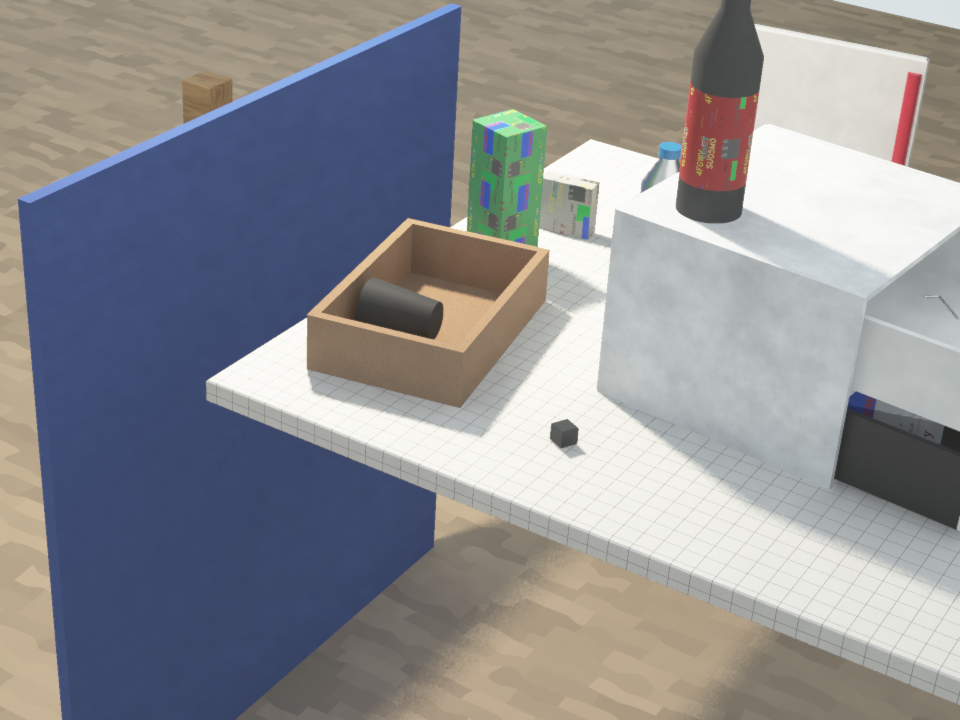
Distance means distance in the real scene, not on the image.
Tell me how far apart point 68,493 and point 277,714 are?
0.75 m

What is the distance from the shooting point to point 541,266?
2.23 metres

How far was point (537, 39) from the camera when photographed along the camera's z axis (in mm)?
5893

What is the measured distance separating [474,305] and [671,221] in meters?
0.39

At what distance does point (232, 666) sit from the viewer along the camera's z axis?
283.5 cm

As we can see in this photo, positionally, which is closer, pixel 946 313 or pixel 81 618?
pixel 946 313

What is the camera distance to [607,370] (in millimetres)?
2065

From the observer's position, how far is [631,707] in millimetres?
2978

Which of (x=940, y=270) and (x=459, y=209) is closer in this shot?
(x=940, y=270)

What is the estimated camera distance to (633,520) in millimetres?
1858

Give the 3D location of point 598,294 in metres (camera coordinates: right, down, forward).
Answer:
(0.157, -0.087, 2.307)

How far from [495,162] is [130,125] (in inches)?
117.94

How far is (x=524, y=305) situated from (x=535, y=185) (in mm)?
207

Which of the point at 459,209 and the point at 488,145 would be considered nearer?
the point at 488,145

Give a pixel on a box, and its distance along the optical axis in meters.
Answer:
[506, 177], 2.275 meters

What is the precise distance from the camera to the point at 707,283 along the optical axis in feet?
6.33

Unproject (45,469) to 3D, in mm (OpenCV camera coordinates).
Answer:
(-571, 144, 2286)

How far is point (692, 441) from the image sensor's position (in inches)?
78.82
